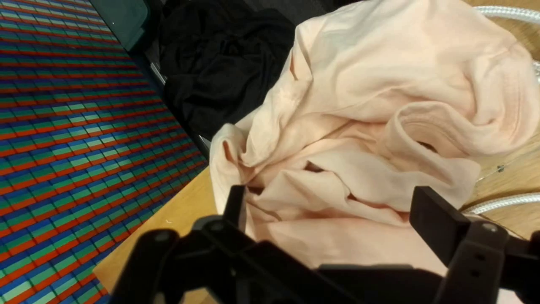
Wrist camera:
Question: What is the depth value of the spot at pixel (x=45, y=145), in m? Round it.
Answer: Roughly 0.74m.

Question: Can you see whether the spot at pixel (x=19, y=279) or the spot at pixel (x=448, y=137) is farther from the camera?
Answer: I'd go with the spot at pixel (x=19, y=279).

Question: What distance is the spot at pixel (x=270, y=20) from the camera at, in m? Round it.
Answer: 1.11m.

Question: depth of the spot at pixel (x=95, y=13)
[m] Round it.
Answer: Around 1.17m.

